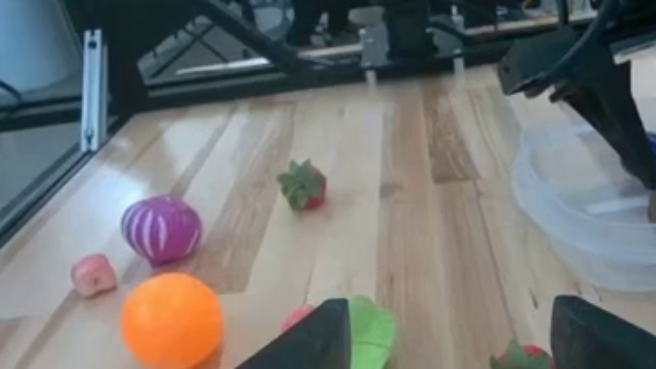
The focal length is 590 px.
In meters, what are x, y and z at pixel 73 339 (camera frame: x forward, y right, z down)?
(0.384, -0.158, 0.097)

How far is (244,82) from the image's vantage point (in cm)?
76.5

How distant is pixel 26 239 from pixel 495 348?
410mm

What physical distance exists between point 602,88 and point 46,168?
57.8cm

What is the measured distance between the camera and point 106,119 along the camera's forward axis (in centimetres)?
71.7

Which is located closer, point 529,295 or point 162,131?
point 529,295

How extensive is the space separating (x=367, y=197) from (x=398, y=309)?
0.474 feet

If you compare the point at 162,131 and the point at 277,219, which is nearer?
the point at 277,219

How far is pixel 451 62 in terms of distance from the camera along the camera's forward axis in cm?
70.5

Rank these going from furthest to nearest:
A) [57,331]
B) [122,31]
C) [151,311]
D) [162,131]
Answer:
[122,31] > [162,131] > [57,331] > [151,311]

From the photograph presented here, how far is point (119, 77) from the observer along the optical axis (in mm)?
758

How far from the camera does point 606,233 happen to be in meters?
0.289

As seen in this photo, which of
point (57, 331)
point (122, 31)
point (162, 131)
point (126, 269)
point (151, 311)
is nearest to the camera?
point (151, 311)

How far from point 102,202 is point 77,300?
15.3 cm

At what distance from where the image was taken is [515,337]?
0.302 metres

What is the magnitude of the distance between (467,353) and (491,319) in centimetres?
2.9

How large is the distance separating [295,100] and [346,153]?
0.602 feet

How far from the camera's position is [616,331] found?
0.082 metres

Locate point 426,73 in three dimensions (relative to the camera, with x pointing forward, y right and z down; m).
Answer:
(0.716, 0.120, -0.134)

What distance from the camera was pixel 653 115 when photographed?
1.647ft

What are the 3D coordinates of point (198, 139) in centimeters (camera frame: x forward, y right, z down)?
(66.5, -13.7, -4.8)

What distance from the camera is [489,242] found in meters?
0.384
